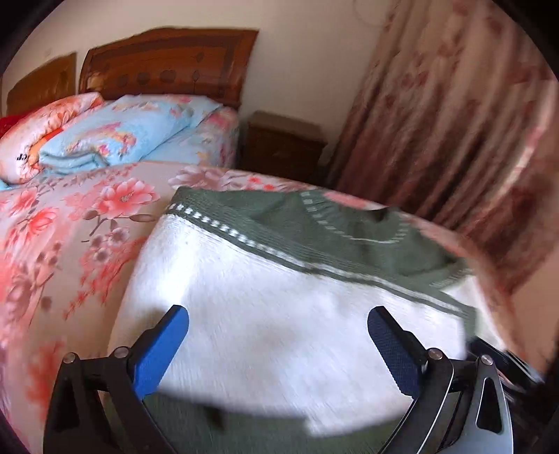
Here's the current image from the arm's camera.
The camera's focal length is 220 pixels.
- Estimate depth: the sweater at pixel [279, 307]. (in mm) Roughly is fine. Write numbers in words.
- one hundred forty-seven millimetres
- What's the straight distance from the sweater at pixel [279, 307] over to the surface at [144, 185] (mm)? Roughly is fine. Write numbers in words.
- two hundred eleven millimetres
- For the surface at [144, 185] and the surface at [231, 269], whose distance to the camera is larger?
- the surface at [144, 185]
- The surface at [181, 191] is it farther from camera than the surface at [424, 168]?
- no
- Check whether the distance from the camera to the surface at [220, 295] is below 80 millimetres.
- no
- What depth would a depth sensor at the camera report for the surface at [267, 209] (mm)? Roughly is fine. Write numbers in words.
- two hundred fourteen millimetres
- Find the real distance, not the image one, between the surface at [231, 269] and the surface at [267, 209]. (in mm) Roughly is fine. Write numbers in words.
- eighty-two millimetres
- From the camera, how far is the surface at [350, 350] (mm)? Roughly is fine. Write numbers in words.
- one hundred thirty-four millimetres
